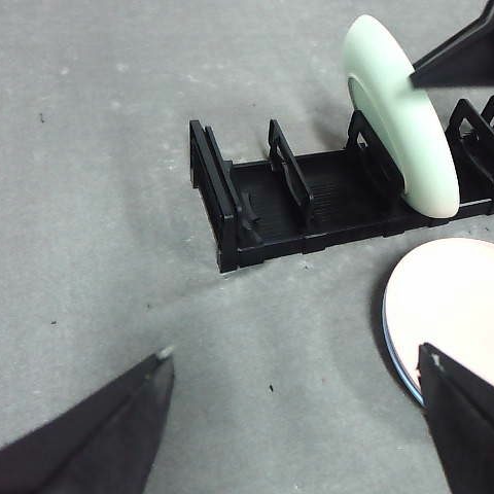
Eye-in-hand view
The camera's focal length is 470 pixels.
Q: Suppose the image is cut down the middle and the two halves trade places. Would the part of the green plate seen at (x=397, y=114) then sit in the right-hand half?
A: No.
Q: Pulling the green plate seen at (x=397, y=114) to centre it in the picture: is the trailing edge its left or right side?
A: Right.
